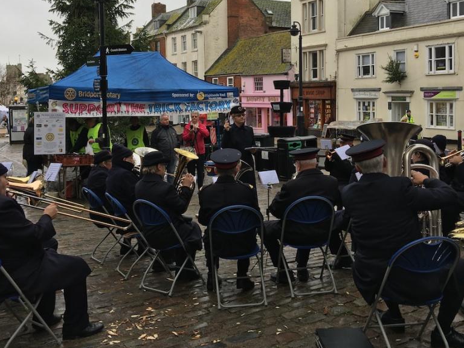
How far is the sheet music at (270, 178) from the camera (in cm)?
636.7
